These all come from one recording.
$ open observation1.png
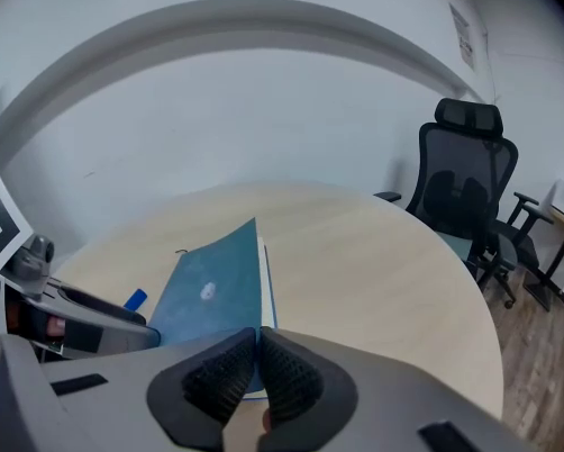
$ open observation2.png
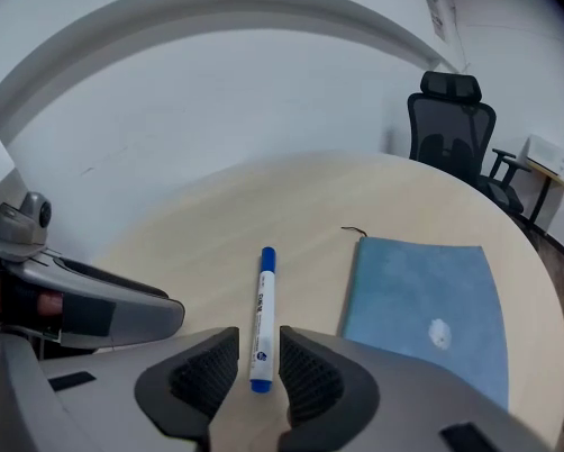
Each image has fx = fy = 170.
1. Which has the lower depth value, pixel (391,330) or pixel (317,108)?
Pixel (391,330).
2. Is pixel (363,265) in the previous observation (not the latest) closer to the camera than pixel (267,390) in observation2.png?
No.
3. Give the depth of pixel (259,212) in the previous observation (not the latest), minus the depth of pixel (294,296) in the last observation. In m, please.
0.265 m.
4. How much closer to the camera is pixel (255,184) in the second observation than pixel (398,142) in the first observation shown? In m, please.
0.524 m.
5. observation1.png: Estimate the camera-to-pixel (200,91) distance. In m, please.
0.564 m.
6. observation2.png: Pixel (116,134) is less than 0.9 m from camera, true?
Yes.
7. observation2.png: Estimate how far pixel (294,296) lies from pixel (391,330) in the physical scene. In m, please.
0.092 m.
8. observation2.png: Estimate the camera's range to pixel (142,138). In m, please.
0.496 m.
